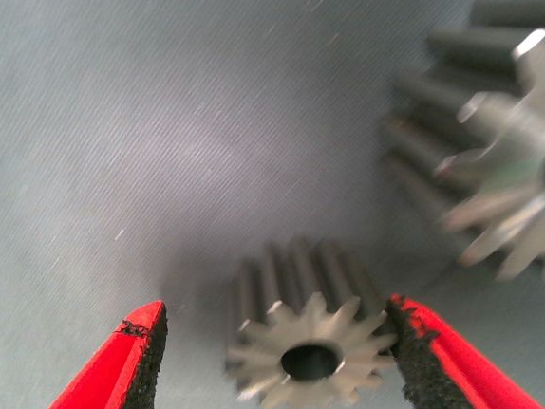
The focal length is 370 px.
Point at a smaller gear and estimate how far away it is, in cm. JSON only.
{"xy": [310, 354], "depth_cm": 9.5}
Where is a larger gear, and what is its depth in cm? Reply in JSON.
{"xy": [479, 160], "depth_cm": 6.0}
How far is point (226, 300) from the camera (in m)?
0.109
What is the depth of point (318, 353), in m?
0.095
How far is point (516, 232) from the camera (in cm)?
6.6
